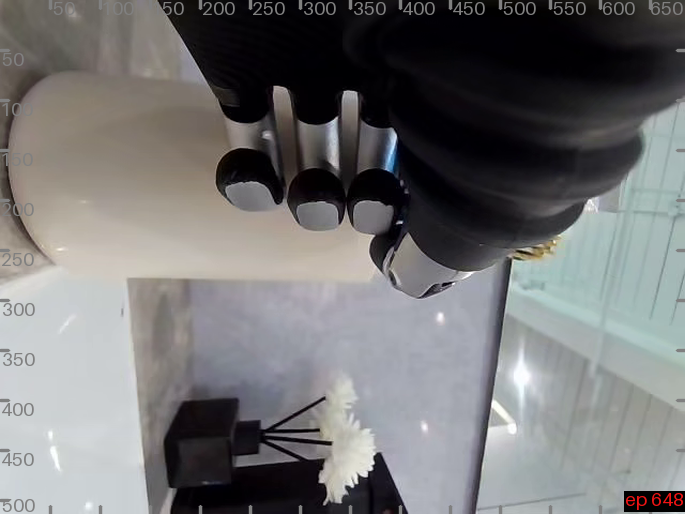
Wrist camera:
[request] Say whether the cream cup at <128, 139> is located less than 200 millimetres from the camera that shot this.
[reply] Yes.
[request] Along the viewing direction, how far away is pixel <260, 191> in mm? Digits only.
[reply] 100
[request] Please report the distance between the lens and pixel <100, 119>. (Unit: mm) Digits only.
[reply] 120
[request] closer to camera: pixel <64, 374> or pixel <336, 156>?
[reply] pixel <336, 156>
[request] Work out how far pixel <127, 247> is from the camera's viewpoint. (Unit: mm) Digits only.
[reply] 131
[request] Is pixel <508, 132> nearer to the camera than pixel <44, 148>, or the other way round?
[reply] pixel <508, 132>
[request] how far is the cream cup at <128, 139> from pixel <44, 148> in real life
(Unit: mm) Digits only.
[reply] 30
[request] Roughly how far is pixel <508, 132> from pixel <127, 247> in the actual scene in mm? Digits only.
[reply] 141
